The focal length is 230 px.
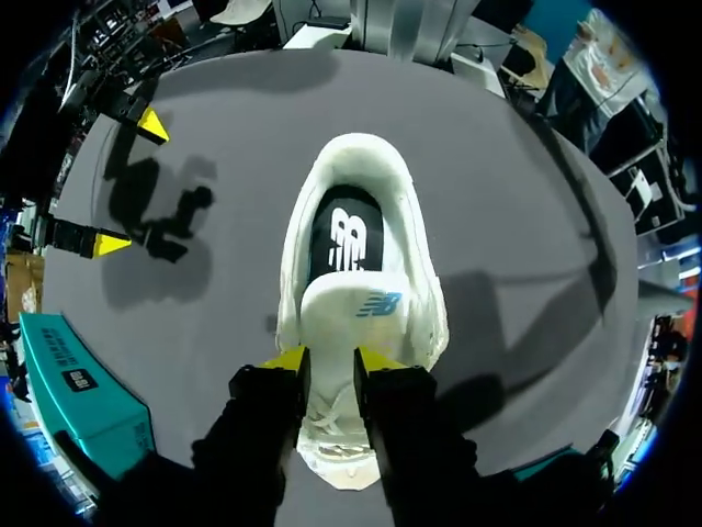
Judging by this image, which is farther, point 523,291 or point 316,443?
point 523,291

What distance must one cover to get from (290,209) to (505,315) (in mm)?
262

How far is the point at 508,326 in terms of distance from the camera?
0.680 feet

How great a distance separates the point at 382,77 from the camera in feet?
0.839

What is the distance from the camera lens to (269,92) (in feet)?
0.827

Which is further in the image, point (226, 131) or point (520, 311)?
point (226, 131)

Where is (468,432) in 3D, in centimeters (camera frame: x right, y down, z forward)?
(14.9, 20.0, 18.9)

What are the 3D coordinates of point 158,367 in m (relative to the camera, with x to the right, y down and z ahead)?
(-0.231, 0.131, 0.200)

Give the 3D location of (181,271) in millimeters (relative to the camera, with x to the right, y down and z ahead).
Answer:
(-182, 10, 218)

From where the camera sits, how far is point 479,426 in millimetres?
189

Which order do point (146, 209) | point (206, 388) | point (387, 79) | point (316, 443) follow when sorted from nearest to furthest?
point (316, 443), point (206, 388), point (146, 209), point (387, 79)

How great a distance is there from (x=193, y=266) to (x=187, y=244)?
0.029m

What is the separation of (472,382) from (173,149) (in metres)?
0.488

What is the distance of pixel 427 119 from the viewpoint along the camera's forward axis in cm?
24.4

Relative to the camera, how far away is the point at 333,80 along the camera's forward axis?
25.4cm

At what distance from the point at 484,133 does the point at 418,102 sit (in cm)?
10.2

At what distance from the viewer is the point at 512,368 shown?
0.655 feet

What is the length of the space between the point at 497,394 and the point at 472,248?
0.178 m

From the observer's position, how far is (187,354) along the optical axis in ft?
0.670

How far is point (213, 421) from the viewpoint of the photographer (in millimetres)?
192

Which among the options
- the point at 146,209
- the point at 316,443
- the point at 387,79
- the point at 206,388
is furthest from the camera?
the point at 387,79

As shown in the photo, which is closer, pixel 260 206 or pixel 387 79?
pixel 260 206

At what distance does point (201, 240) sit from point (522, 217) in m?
0.386
